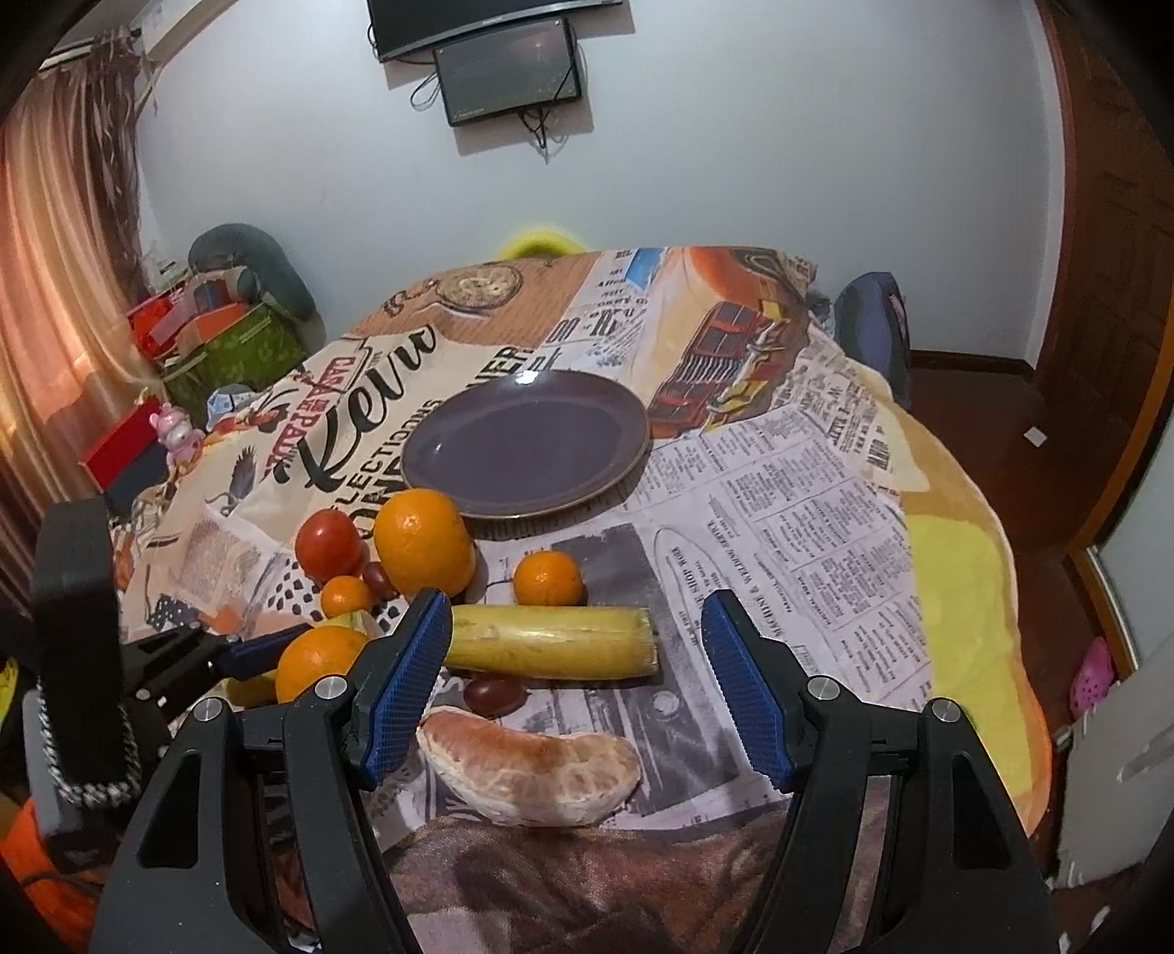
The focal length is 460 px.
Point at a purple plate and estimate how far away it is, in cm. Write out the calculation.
Pixel: (532, 442)
Edges: (405, 481), (644, 410)
Apparent size = sqrt((644 - 405)^2 + (481 - 410)^2) = 249 px
True size ≈ 19.1 cm
Depth = focal length * true size / apparent size = 460 * 19.1 / 249 = 35.3 cm
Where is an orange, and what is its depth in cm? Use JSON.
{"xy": [422, 538], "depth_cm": 22.9}
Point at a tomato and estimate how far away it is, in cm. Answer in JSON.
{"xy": [328, 548], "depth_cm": 26.5}
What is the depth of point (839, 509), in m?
0.261
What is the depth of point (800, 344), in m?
0.431
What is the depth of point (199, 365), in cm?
110.4
